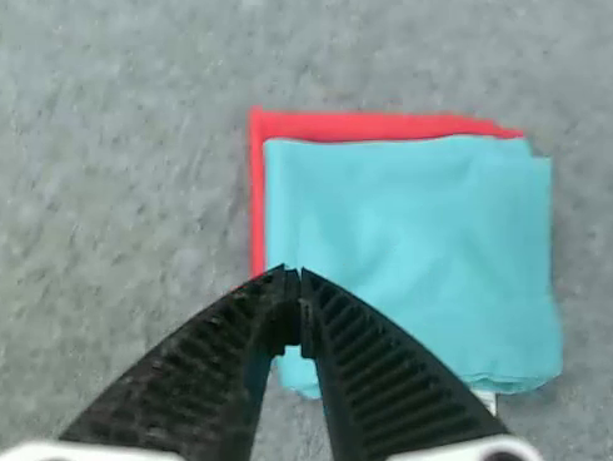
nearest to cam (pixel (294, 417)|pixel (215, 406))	pixel (215, 406)
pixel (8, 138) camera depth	33.7cm
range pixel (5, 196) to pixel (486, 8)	32.6cm
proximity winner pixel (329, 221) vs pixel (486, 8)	pixel (329, 221)
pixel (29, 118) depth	34.0cm
